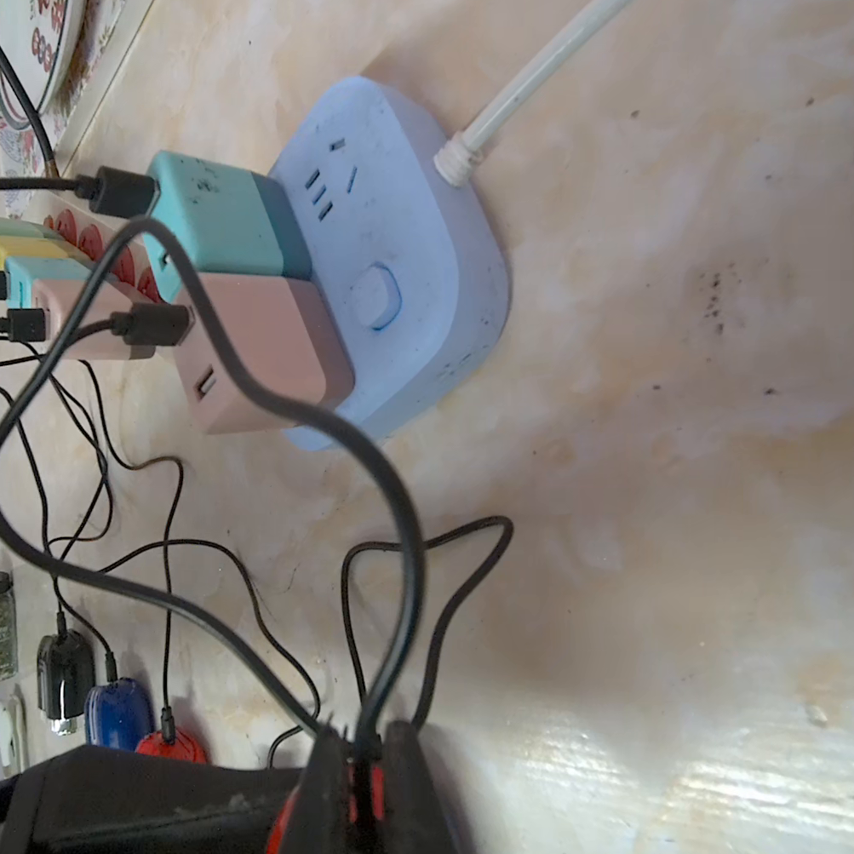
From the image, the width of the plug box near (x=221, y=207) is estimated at 1.8 inches.
